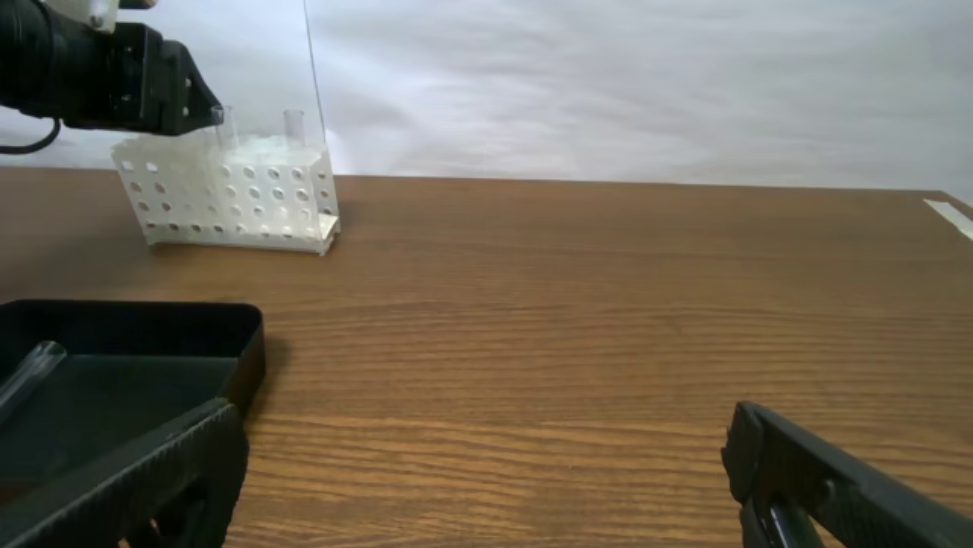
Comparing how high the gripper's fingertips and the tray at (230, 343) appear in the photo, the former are lower.
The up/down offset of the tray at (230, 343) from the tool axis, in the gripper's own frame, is 0.126 m down.
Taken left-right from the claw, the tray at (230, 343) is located 0.178 m to the left.
